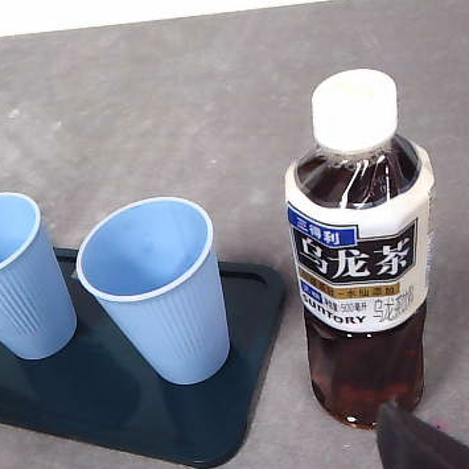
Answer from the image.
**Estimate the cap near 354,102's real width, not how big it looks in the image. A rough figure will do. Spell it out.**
Three centimetres.

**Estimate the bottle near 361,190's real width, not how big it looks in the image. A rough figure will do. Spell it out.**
Six centimetres.

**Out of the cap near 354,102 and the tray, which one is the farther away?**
The tray.

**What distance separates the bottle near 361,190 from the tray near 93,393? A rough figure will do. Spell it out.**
Twenty-five centimetres.

